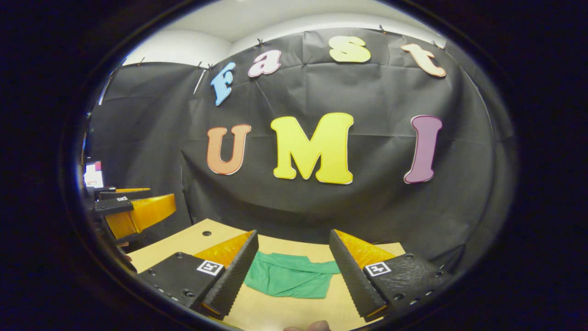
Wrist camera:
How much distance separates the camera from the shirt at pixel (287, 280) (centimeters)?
I'd estimate 37.7 centimeters.

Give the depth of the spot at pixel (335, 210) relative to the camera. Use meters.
Approximately 0.598 meters.

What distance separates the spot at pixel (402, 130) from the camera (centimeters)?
That's 42.8 centimeters.

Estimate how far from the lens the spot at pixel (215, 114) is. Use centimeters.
Around 76.4 centimeters.

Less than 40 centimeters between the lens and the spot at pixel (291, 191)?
no

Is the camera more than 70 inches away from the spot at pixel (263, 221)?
no

